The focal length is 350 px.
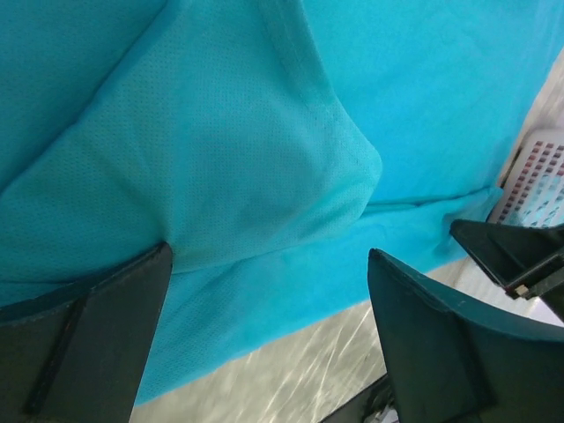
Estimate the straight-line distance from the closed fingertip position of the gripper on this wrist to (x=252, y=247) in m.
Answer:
0.032

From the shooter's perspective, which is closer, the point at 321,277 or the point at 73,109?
the point at 73,109

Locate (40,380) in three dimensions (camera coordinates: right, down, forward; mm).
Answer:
(-50, 35, 71)

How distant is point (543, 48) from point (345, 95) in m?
0.345

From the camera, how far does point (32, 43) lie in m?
0.092

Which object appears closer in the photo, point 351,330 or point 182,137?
point 182,137

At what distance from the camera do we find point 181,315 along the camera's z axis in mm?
171

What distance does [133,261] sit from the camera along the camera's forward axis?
122 millimetres

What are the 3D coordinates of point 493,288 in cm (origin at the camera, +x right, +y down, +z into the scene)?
(32.3, 11.4, 52.0)

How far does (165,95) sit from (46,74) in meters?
0.036

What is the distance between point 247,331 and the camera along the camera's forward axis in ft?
0.686

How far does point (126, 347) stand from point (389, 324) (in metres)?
0.087

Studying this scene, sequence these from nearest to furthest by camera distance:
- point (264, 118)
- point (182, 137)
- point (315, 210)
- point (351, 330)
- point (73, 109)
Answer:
point (73, 109) < point (182, 137) < point (264, 118) < point (315, 210) < point (351, 330)

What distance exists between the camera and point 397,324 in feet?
0.359

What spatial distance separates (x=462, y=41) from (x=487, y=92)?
0.098 metres

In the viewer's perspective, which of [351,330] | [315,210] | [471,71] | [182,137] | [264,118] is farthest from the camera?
[351,330]

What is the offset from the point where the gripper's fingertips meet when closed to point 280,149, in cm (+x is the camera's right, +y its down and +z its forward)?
(0.6, -4.9, 1.7)

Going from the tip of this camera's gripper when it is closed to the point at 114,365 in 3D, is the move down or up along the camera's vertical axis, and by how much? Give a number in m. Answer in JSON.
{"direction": "down", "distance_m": 0.027}

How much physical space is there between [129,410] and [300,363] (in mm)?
207

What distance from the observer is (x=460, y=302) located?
8.7cm

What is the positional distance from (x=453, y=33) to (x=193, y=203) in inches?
8.79

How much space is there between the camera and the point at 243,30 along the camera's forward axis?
0.134 meters

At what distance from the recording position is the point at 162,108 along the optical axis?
0.406ft

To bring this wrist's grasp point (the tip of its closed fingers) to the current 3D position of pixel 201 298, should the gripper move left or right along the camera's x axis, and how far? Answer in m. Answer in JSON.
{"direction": "left", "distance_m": 0.035}

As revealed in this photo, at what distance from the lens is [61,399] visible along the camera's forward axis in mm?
78

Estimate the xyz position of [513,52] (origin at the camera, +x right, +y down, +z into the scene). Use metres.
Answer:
(0.227, -0.158, 0.333)
